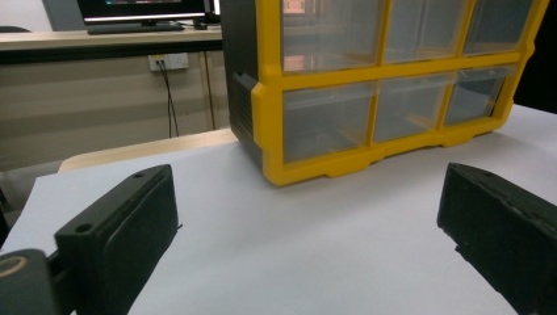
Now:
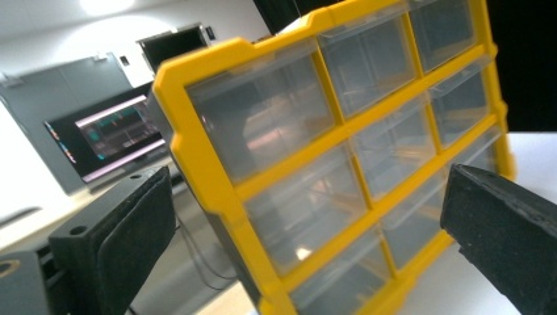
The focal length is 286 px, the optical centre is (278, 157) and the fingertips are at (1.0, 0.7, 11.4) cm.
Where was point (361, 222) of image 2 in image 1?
[367, 71]
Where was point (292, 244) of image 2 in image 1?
[303, 50]
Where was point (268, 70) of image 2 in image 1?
out of view
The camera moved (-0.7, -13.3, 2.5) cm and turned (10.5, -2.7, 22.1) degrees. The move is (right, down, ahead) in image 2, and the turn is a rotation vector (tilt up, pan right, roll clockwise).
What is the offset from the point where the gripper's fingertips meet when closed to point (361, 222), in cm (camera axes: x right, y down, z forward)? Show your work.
In image 1: (367, 71)
Lens distortion: small
Corrected for the turn = (367, 71) rotated by (-10.5, 2.7, -22.1) degrees = (349, 95)
Shift in y = 95 - 222 = -127 px
Pixels from centre = 95 - 157 = -62 px
Depth = (focal length * move down - pixels from centre * move ahead) / shift = (286 * (-13.3) - (-62) * 2.5) / (-127) = (-3803.8 - (-155)) / (-127) = -3648.8 / (-127) = 28.7 cm
Right of the camera = (x - centre x) * depth / focal length = (361 - 278) * 28.7 / 286 = 8.3 cm
Down from the camera = (y - centre y) * depth / focal length = (222 - 157) * 28.7 / 286 = 6.5 cm
Offset = (right, down, depth) - fingertips = (8.3, 6.5, 28.7) - (1.0, 0.7, 11.4) = (7.3, 5.8, 17.3) cm
Between the fingers? no
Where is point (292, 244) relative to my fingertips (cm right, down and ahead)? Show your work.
In image 1: (303, 50)
Lens distortion: small
Corrected for the turn = (303, 50) rotated by (-10.5, 2.7, -22.1) degrees = (284, 101)
Shift in y = 101 - 244 = -143 px
Pixels from centre = 101 - 157 = -56 px
Depth = (focal length * move down - pixels from centre * move ahead) / shift = (286 * (-13.3) - (-56) * 2.5) / (-143) = (-3803.8 - (-140)) / (-143) = -3663.8 / (-143) = 25.6 cm
Right of the camera = (x - centre x) * depth / focal length = (292 - 278) * 25.6 / 286 = 1.3 cm
Down from the camera = (y - centre y) * depth / focal length = (244 - 157) * 25.6 / 286 = 7.8 cm
Offset = (right, down, depth) - fingertips = (1.3, 7.8, 25.6) - (1.0, 0.7, 11.4) = (0.3, 7.1, 14.2) cm
Between the fingers? no
